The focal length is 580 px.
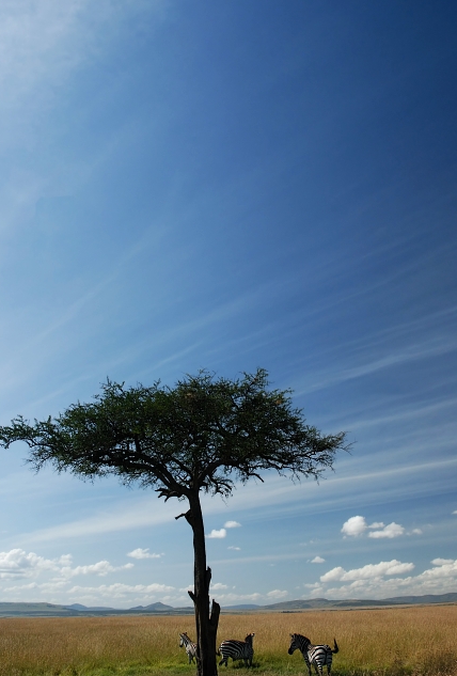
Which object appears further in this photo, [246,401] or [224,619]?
[224,619]

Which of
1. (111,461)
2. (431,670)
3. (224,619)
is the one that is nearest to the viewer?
(431,670)

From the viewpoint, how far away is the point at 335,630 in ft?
107

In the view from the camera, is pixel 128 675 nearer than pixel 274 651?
Yes

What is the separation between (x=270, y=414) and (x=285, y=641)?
1274cm

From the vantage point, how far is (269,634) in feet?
100

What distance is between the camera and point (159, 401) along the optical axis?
23.0 m

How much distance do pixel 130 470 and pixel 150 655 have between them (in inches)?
362

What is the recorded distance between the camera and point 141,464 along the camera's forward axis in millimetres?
23277

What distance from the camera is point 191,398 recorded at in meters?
23.2

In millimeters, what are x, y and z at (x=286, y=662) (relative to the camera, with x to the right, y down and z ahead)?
(2401, 13358, 24134)

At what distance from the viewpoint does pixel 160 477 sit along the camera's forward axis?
2235 cm

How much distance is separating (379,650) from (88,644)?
14.3 meters

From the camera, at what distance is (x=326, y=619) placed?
48408mm

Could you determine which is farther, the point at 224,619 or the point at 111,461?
the point at 224,619

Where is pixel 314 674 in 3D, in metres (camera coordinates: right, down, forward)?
(3.01, 11.76, 20.51)

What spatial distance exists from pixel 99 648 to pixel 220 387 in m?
14.4

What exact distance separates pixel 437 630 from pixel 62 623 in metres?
47.3

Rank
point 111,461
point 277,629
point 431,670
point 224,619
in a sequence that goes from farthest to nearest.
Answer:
point 224,619
point 277,629
point 111,461
point 431,670

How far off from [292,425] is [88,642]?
17.0 metres

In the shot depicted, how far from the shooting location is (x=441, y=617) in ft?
158

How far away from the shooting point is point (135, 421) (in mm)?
22928

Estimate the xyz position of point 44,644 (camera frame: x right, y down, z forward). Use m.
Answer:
(-9.68, 16.11, 31.06)
